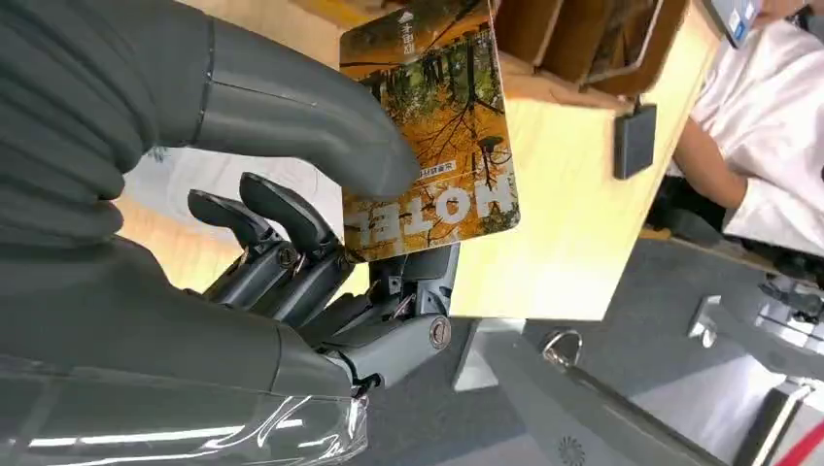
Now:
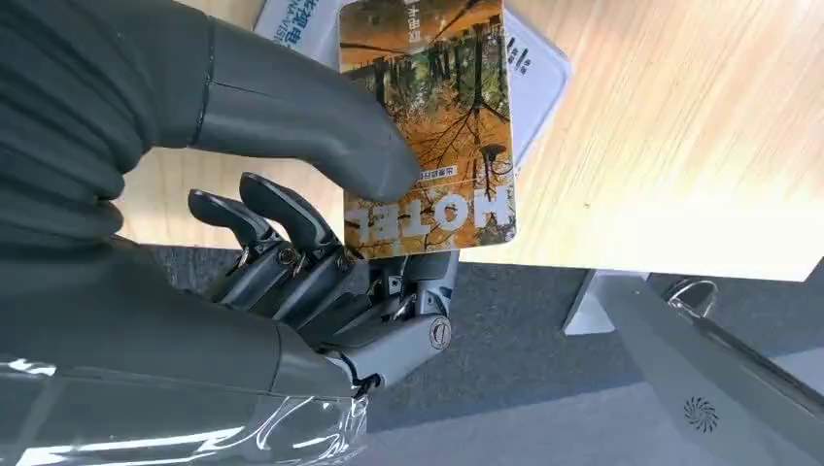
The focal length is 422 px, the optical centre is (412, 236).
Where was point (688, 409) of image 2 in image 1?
[561, 449]
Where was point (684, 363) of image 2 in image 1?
[555, 407]
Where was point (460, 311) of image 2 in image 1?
hidden
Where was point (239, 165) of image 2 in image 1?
hidden
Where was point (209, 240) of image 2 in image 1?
hidden
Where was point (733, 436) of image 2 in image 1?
out of view
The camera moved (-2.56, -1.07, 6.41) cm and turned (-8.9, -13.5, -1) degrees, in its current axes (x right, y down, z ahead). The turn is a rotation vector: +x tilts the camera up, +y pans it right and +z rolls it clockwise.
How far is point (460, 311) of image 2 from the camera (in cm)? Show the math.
Match in image 1: hidden, so can't triangulate
Depth ≈ 136.9 cm
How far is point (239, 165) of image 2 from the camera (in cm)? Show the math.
Match in image 1: hidden, so can't triangulate
Depth ≈ 20.9 cm
